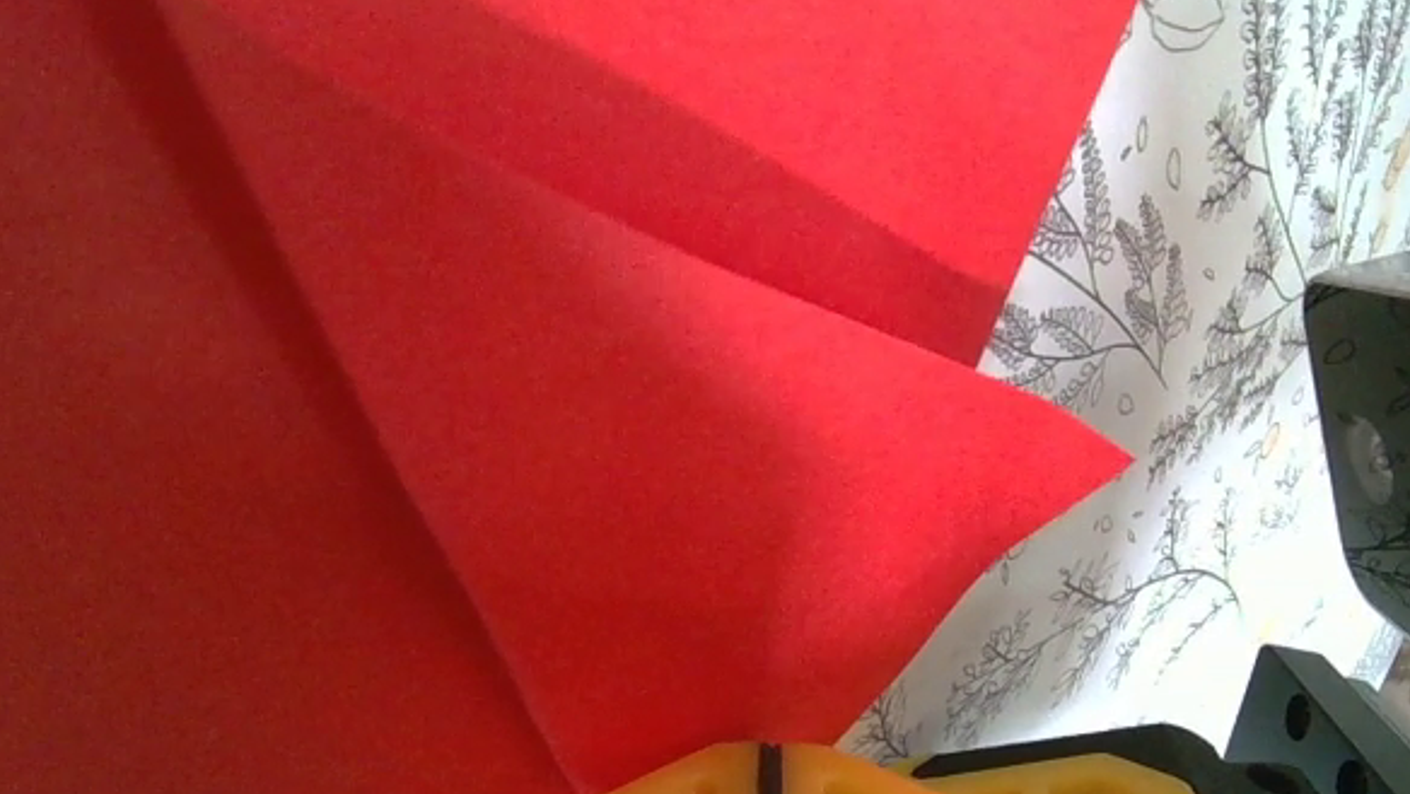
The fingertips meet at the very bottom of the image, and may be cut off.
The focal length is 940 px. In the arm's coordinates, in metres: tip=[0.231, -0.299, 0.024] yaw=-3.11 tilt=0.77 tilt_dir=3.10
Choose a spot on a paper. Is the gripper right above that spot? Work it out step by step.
Paper: at (575, 469)
Where the gripper would land: (701, 735)
Error right in the picture ≈ -0.014 m
Error up in the picture ≈ 0.040 m
Picture right, in the arm's axes = (cos(yaw), sin(yaw)) = (cos(-3.11), sin(-3.11)) = (-1.000, -0.032)
Picture up, in the arm's axes = (-sin(yaw), cos(yaw)) = (0.032, -1.000)
Move = error right × picture right + error up × picture up = -0.014 × (-1.000, -0.032) + 0.040 × (0.032, -1.000) = (0.015, -0.040) m
Target = tip + move = (0.231, -0.299) + (0.015, -0.040) = (0.246, -0.339) m
Length of the move = √(0.015² + (-0.040)²) = 0.043 m
Lined up (within 0.02 m)? 0.043 ≥ 0.02, so no
